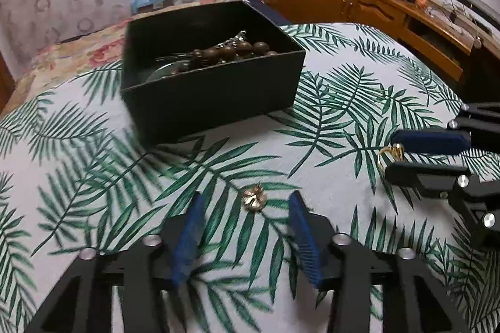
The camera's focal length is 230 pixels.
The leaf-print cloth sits 18.6 cm from the camera.
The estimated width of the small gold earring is 1.6 cm.
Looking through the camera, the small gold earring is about 13.6 cm away.
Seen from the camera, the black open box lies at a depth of 13.2 cm.
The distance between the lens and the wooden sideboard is 103.6 cm.
